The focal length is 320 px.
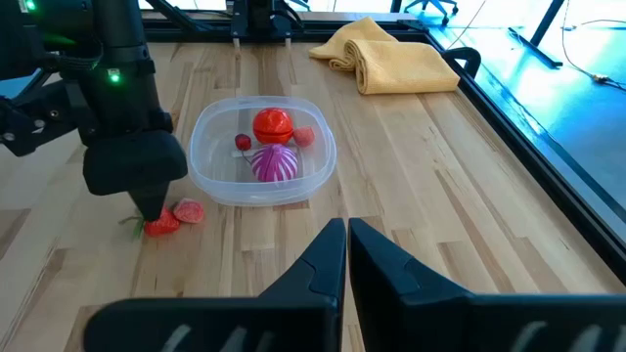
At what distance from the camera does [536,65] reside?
113.26 inches

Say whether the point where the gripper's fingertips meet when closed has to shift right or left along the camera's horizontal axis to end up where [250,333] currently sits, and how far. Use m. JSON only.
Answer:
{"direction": "left", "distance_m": 0.018}

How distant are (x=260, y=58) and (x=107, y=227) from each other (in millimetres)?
429

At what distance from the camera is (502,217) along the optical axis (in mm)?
390

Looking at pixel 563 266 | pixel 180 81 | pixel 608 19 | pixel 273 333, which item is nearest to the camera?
pixel 273 333

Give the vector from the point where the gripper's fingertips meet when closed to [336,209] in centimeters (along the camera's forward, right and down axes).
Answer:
(27.1, 1.1, 2.0)

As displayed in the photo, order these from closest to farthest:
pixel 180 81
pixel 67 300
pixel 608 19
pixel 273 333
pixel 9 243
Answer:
pixel 273 333
pixel 67 300
pixel 9 243
pixel 180 81
pixel 608 19

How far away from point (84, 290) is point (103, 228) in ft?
0.23

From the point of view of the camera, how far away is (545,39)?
3170 millimetres

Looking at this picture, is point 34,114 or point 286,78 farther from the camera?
point 286,78

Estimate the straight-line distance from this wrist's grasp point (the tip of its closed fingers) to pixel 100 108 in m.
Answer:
0.21

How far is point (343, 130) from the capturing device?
48.9 cm

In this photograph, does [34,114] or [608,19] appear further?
[608,19]

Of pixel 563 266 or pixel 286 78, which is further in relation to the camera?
pixel 286 78

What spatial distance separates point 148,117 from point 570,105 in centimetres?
305.1

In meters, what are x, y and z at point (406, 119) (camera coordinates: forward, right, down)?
(0.522, 0.144, -0.095)

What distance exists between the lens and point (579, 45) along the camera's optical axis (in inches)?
122.94

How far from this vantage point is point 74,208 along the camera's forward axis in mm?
353

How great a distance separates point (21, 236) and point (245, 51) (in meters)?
0.48

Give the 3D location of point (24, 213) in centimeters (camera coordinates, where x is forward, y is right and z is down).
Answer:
(34.4, -32.2, 4.0)

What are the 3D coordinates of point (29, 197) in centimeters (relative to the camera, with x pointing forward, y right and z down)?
(35.9, -33.1, 2.2)

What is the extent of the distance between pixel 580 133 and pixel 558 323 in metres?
2.80

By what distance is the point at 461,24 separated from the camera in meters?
3.37

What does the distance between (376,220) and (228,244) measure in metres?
0.17

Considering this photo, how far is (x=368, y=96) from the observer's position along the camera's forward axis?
0.56m

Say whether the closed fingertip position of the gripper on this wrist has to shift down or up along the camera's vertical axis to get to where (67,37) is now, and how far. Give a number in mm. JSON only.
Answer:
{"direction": "up", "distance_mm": 104}

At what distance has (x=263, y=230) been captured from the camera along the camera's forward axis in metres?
0.35
